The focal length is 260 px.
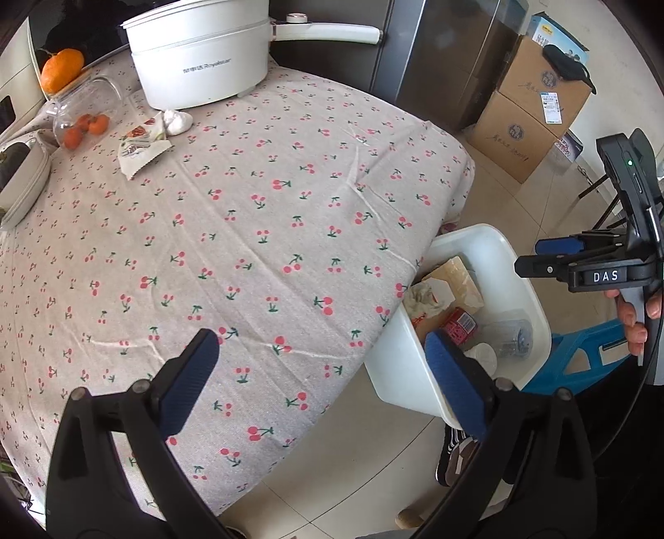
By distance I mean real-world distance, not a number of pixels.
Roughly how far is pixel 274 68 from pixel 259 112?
187 mm

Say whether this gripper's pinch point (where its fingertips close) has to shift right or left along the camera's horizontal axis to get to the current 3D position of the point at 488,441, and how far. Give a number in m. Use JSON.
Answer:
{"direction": "right", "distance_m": 0.043}

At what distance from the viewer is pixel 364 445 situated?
385 millimetres

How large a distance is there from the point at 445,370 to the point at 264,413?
0.119 m

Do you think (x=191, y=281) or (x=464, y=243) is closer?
(x=191, y=281)

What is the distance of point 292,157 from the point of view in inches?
10.19

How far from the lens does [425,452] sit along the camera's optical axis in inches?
15.01

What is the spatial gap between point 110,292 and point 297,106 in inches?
12.68

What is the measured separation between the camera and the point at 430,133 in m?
0.309

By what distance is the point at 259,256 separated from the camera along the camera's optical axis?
7.93 inches

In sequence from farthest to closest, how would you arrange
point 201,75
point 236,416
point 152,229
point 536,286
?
point 536,286 > point 201,75 > point 152,229 > point 236,416

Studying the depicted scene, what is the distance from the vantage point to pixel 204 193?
0.745 ft

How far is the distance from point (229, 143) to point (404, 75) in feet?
1.224

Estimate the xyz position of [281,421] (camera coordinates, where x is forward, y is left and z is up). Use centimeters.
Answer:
(14.5, 2.6, -10.8)

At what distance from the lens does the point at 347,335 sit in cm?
17.8

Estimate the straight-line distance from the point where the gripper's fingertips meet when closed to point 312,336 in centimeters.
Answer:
4.9

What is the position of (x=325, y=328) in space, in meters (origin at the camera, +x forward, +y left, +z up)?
(0.179, -0.003, -0.049)

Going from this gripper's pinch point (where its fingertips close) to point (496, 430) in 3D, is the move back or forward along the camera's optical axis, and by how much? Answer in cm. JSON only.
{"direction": "back", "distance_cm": 8.5}

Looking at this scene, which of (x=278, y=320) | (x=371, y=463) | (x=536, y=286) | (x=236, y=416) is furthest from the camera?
(x=536, y=286)

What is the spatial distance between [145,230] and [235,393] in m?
0.171

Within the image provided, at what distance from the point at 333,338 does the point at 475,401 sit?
0.122m

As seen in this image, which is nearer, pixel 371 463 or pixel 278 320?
pixel 278 320

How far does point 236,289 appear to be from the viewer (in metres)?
0.187

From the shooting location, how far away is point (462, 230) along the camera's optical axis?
30.3cm

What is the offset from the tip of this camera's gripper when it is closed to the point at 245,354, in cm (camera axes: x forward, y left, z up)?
(3.3, 5.2, -3.0)

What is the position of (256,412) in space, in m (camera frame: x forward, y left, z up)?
(0.143, 0.043, -0.100)

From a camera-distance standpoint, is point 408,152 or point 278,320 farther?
point 408,152
